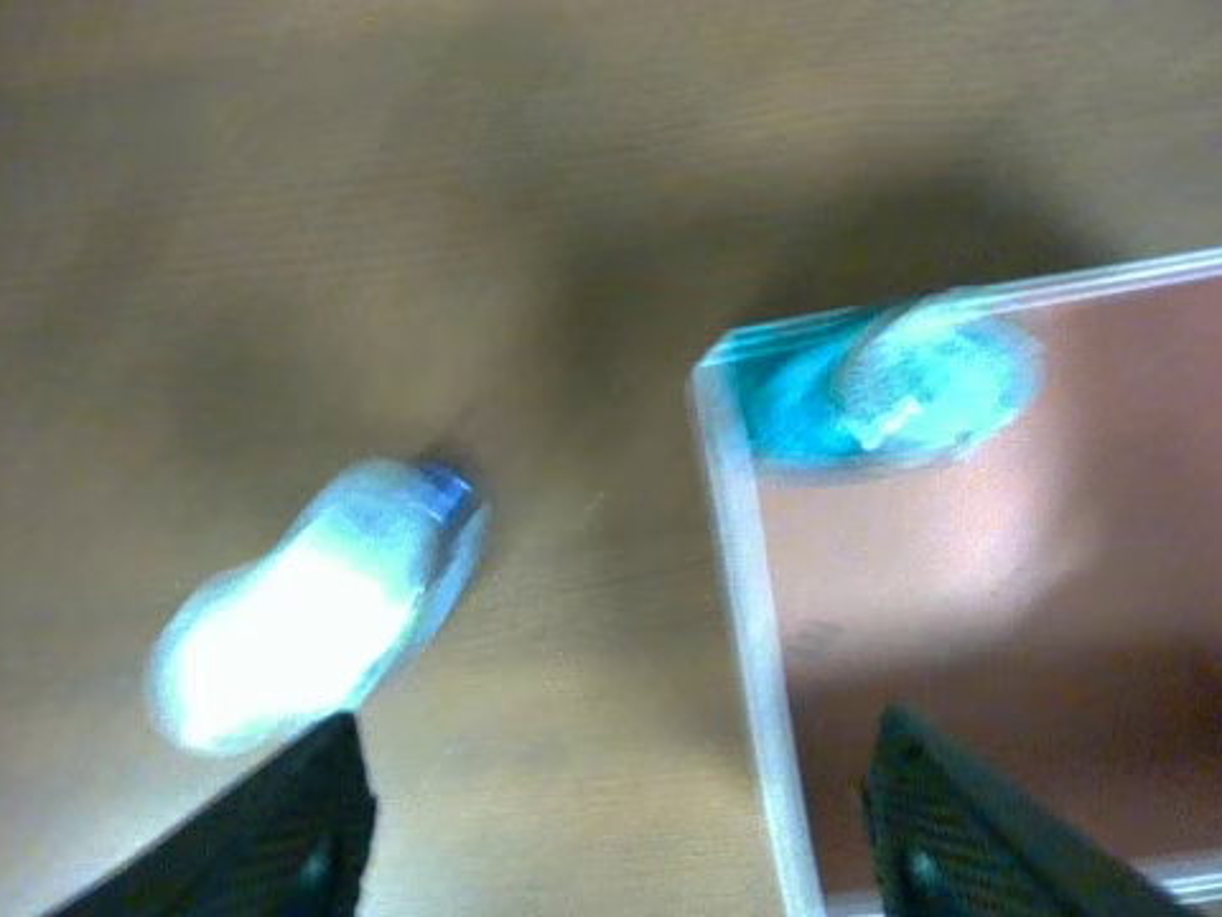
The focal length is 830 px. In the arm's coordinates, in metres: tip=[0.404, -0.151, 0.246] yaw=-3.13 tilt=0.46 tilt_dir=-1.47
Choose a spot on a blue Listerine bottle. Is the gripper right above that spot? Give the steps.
Blue Listerine bottle: pixel (299, 625)
Going straight down, the gripper lands at: (650, 540)
Error right in the image ≈ -0.085 m
Error up in the image ≈ -0.008 m
Image right, in the arm's axes = (cos(yaw), sin(yaw)) = (cos(-3.13), sin(-3.13)) = (-1.000, -0.012)
Image up, in the arm's axes = (-sin(yaw), cos(yaw)) = (0.012, -1.000)
Move = error right * image right + error up * image up = -0.085 * (-1.000, -0.012) + (-0.008) * (0.012, -1.000) = (0.085, 0.009) m
Goal = tip + move = (0.404, -0.151) + (0.085, 0.009) = (0.489, -0.142) m
Distance to move = sqrt(0.085^2 + 0.009^2) = 0.085 m
Lined up (within 0.02 m)? 0.085 >= 0.02, so no
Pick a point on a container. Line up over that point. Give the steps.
Container: pixel (1118, 589)
Going straight down, the gripper lands at: (650, 540)
Error right in the image ≈ 0.195 m
Error up in the image ≈ -0.017 m
Image right, in the arm's axes = (cos(yaw), sin(yaw)) = (cos(-3.13), sin(-3.13)) = (-1.000, -0.012)
Image up, in the arm's axes = (-sin(yaw), cos(yaw)) = (0.012, -1.000)
Move = error right * image right + error up * image up = 0.195 * (-1.000, -0.012) + (-0.017) * (0.012, -1.000) = (-0.195, 0.015) m
Goal = tip + move = (0.404, -0.151) + (-0.195, 0.015) = (0.209, -0.136) m
Distance to move = sqrt((-0.195)^2 + 0.015^2) = 0.196 m
Lined up before the move (within 0.02 m)? 0.196 >= 0.02, so no
